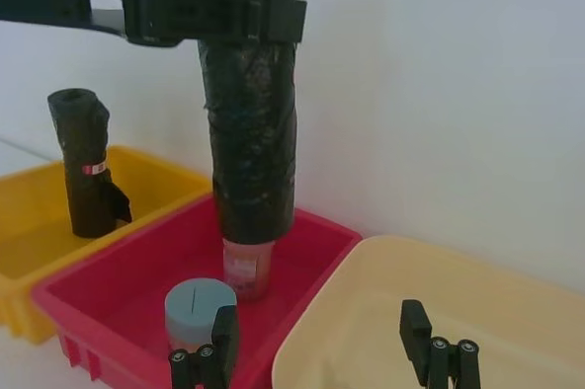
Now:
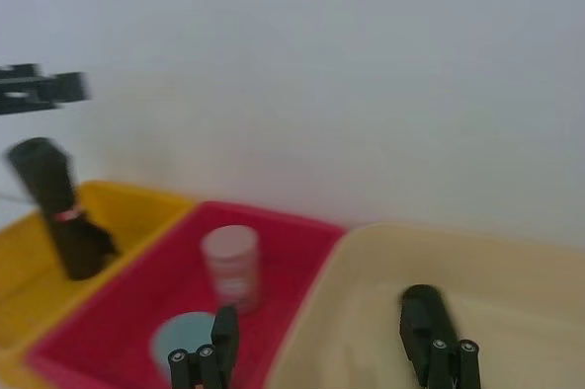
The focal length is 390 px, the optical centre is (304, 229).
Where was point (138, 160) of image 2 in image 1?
[168, 133]
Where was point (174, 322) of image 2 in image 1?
[187, 285]
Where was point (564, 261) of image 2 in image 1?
[568, 303]
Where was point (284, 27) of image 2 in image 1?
[342, 30]
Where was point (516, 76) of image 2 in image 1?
[554, 117]
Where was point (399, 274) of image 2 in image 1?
[404, 290]
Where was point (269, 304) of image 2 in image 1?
[272, 294]
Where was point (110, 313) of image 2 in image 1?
[118, 269]
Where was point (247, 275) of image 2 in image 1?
[259, 260]
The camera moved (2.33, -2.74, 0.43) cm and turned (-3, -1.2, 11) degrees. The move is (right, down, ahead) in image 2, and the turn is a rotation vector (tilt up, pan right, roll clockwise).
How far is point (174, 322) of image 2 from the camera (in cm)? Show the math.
Match in image 1: (187, 285)
Lens distortion: small
Corrected for the turn = (187, 285) rotated by (3, 1.2, -11) degrees = (207, 284)
Disparity in y = 284 - 322 = -38 px
Pixels from centre = 284 - 229 = 55 px
Depth = (focal length * move down - pixels from centre * move ahead) / disparity = (390 * (-2.74) - 55 * 0.43) / (-38) = (-1068.6 - 23.65) / (-38) = -1092.25 / (-38) = 28.7 cm
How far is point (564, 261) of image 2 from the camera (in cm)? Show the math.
Match in image 1: (568, 303)
Lens distortion: small
Corrected for the turn = (568, 303) rotated by (3, 1.2, -11) degrees = (586, 230)
Disparity in y = 230 - 261 = -31 px
Pixels from centre = 230 - 229 = 1 px
Depth = (focal length * move down - pixels from centre * move ahead) / disparity = (390 * (-2.74) - 1 * 0.43) / (-31) = (-1068.6 - 0.43) / (-31) = -1069.03 / (-31) = 34.5 cm
